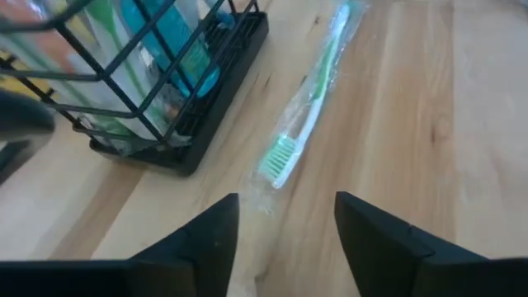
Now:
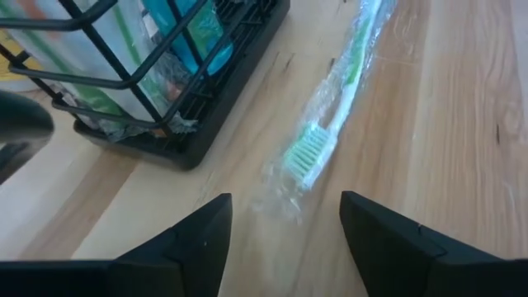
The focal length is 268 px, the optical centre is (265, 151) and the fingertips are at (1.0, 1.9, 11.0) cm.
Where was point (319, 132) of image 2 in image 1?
[288, 141]
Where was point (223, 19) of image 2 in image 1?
[211, 44]
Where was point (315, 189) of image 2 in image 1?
[285, 188]
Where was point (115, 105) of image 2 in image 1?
[124, 127]
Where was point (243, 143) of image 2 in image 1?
[231, 152]
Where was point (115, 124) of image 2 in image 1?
[124, 142]
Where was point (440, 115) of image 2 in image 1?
[390, 122]
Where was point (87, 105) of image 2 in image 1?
[101, 128]
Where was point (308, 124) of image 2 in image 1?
[279, 136]
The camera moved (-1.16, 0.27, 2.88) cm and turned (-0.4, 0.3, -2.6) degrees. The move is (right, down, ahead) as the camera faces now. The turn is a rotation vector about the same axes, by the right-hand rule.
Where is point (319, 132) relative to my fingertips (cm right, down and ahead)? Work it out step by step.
Same point in image 1: (288, 141)
Lens distortion: small
Corrected for the turn = (288, 141) rotated by (0.4, -0.3, 2.6) degrees = (287, 140)
Disparity in x = 287 - 319 = -32 px
Pixels from centre = 287 - 265 = 22 px
Depth = (focal length * move right - pixels from centre * move ahead) / disparity = (268 * (-1.16) - 22 * 2.88) / (-32) = (-310.88 - 63.36) / (-32) = -374.24 / (-32) = 11.7 cm
Right of the camera = (x - centre x) * depth / focal length = (319 - 265) * 11.7 / 268 = 2.4 cm
Down from the camera = (y - centre y) * depth / focal length = (132 - 151) * 11.7 / 268 = -0.8 cm
From the fingertips = (right, down, depth) - fingertips = (2.4, -0.8, 11.7) - (1.0, 1.9, 11.0) = (1.4, -2.7, 0.7) cm
Would closing now pinch that exact spot? no
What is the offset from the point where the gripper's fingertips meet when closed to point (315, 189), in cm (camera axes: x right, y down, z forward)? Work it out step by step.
Same point in image 1: (285, 188)
Lens distortion: small
Corrected for the turn = (285, 188) rotated by (0.4, -0.3, 2.6) degrees = (282, 187)
Disparity in x = 282 - 315 = -33 px
Pixels from centre = 282 - 265 = 17 px
Depth = (focal length * move right - pixels from centre * move ahead) / disparity = (268 * (-1.16) - 17 * 2.88) / (-33) = (-310.88 - 48.96) / (-33) = -359.84 / (-33) = 10.9 cm
Right of the camera = (x - centre x) * depth / focal length = (315 - 265) * 10.9 / 268 = 2.0 cm
Down from the camera = (y - centre y) * depth / focal length = (189 - 151) * 10.9 / 268 = 1.5 cm
From the fingertips = (right, down, depth) - fingertips = (2.0, 1.5, 10.9) - (1.0, 1.9, 11.0) = (1.0, -0.4, -0.1) cm
Would closing now pinch that exact spot? yes
